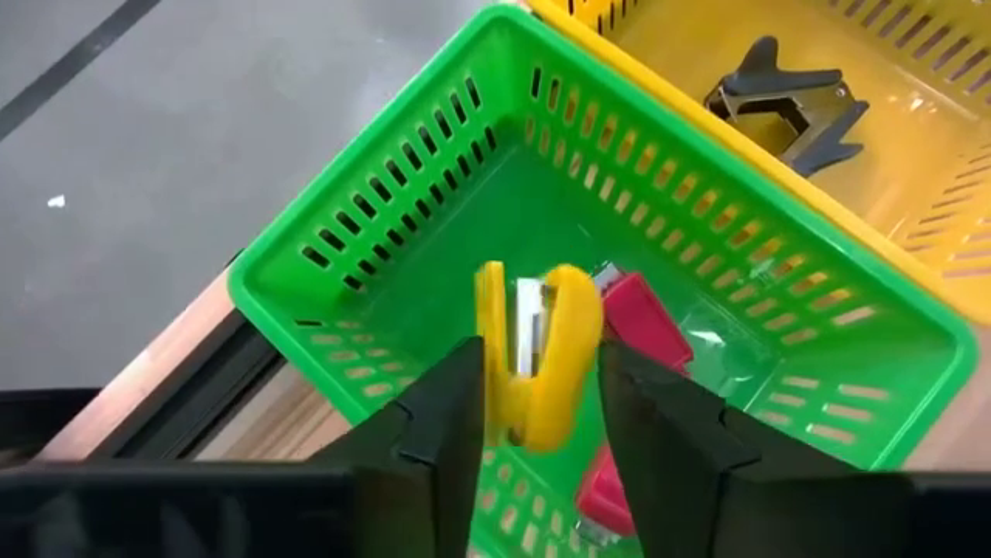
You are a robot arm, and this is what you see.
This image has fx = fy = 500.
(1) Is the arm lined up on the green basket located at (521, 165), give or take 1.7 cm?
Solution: No.
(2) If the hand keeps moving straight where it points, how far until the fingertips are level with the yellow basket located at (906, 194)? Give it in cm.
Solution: 8.1 cm or so.
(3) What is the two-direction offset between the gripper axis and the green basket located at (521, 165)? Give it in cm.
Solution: To line the gripper up with the green basket located at (521, 165) in its own frame, it should move 0.2 cm to the left and 3.3 cm up.
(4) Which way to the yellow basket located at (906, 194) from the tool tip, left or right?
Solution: Right, that's it.
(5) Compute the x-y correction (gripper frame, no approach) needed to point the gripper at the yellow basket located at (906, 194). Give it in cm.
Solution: Go 13.5 cm to the right and 2.5 cm up.
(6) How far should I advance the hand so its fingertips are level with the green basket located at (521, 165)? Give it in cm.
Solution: About 9.6 cm along the axis.
